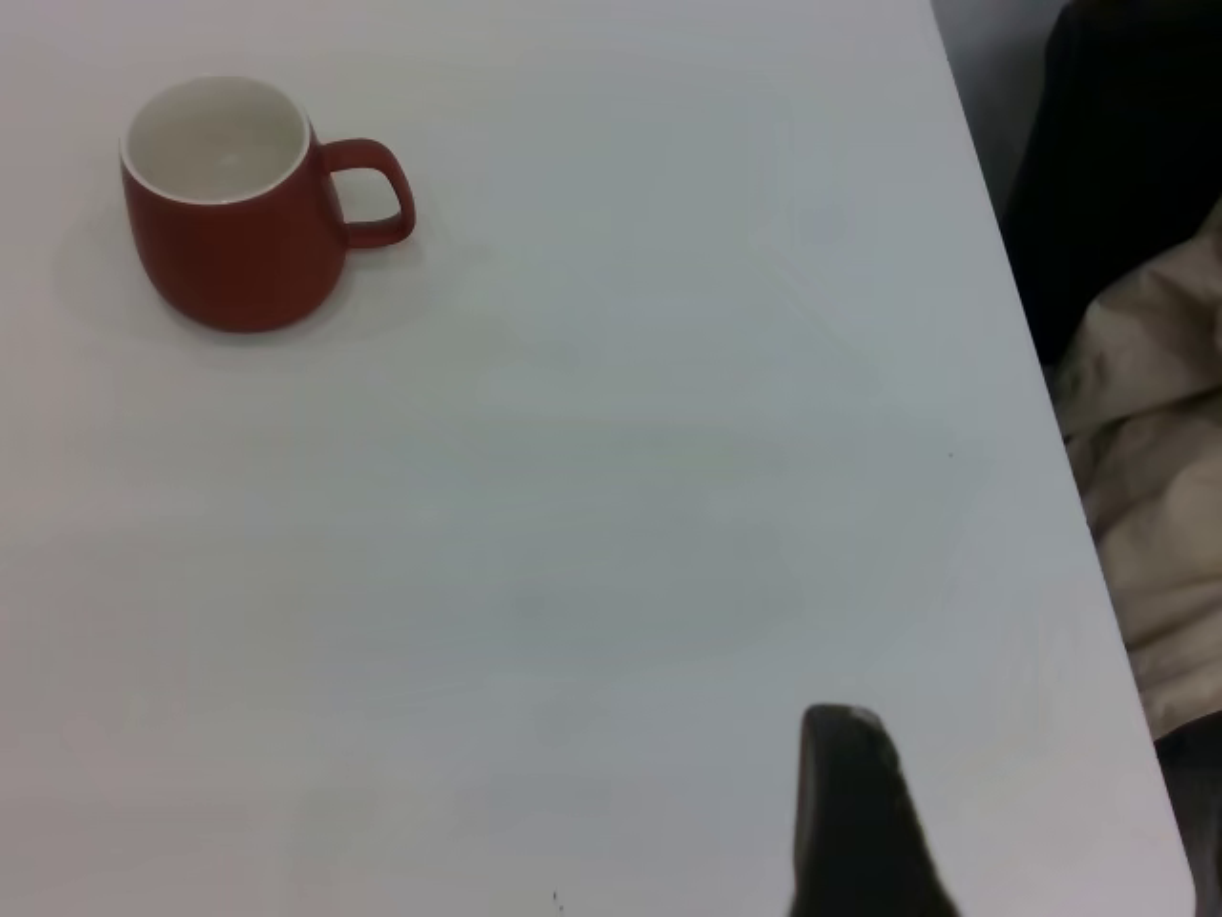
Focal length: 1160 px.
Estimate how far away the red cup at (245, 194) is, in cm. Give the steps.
Real size ≈ 9.6 cm
Edges: (148, 272), (316, 139)
Apparent size = √((316 − 148)² + (272 − 139)²) = 214 px
Depth = focal length × real size ÷ apparent size = 1160 × 9.6 ÷ 214 = 52.0 cm
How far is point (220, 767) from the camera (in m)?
0.454
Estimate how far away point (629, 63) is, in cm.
66.8
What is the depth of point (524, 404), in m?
0.549
